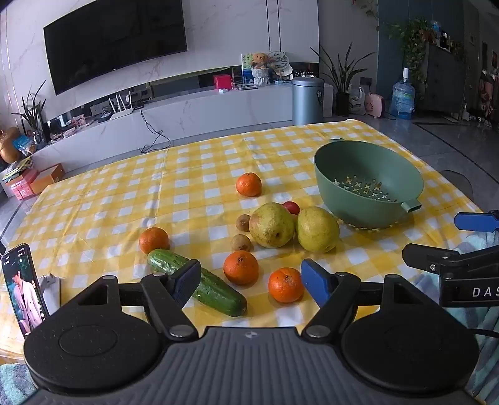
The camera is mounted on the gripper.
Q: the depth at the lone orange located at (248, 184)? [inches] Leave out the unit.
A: 16.2
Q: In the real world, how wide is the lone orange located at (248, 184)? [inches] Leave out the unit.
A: 1.8
